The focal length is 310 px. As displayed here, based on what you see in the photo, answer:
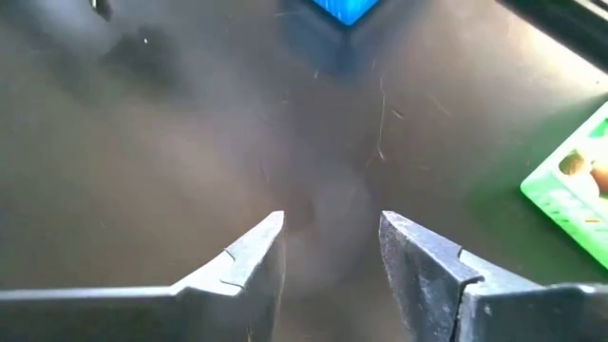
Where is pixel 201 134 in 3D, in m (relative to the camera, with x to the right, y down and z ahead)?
(-0.086, -0.030, 0.246)

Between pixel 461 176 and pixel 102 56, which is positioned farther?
pixel 102 56

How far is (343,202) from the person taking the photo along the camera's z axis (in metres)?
0.226

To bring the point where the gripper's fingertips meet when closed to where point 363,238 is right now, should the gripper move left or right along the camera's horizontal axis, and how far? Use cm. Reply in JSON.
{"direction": "right", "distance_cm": 2.7}

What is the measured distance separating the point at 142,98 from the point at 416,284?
10.23 inches

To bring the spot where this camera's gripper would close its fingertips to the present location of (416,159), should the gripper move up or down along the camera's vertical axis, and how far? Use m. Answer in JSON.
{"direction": "up", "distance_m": 0.028}

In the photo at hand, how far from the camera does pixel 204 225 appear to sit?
0.742 ft

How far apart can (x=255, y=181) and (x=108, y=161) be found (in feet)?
0.392

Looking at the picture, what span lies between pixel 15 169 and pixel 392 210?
298mm

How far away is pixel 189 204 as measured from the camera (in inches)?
9.09

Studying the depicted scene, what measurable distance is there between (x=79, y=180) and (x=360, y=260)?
224 millimetres

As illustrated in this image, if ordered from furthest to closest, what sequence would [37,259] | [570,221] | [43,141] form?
[43,141] > [37,259] > [570,221]

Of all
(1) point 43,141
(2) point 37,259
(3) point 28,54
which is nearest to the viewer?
(2) point 37,259

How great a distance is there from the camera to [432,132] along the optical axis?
0.780 feet

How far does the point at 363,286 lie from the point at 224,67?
20.5 cm

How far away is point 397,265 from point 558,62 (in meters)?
0.264

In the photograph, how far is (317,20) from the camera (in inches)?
10.61

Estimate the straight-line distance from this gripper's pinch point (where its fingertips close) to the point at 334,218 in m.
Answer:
0.116

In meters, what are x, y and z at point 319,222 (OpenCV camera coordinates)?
(0.007, 0.037, 0.223)

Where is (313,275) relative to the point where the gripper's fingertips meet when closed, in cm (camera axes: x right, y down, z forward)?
(-0.9, 5.3, 10.4)

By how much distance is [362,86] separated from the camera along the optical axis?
25.1 cm

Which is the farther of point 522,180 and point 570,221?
point 522,180

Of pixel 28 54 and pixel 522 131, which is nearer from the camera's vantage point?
pixel 522 131

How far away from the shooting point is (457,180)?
0.745 ft

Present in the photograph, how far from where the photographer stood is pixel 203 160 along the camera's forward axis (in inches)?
9.43

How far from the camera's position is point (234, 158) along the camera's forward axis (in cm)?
23.9

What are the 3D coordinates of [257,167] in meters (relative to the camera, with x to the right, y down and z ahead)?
(-0.040, -0.003, 0.236)
